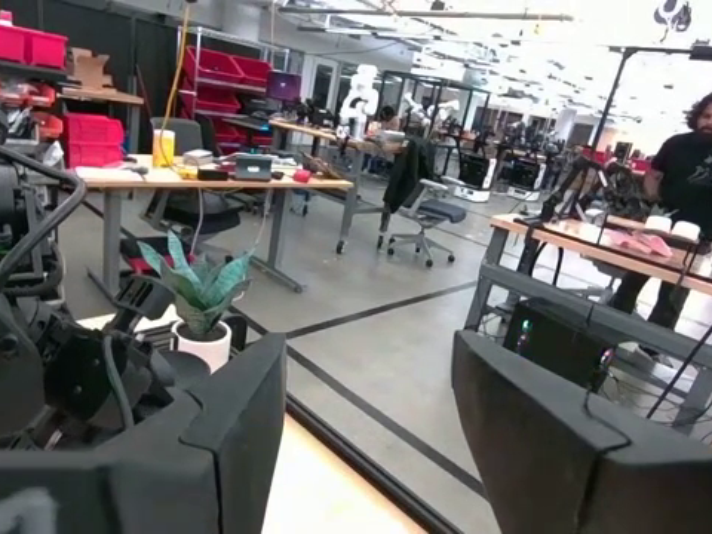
What is the distance between the camera and the person near x=696, y=149? [cm] Tell me briefly.
Answer:
Looks like 273cm.
depth of the potted plant near x=205, y=297
[cm] Tell me briefly.
Answer:
Its depth is about 73cm.
I'm wondering how far the spot at x=198, y=312 is from the person near x=696, y=149. [cm] Tell me briefly.
Answer:
About 299cm.
What's the additional depth of the spot at x=282, y=113 compared with the spot at x=318, y=291? [cm] Tell me briefly.
Answer:
160cm.
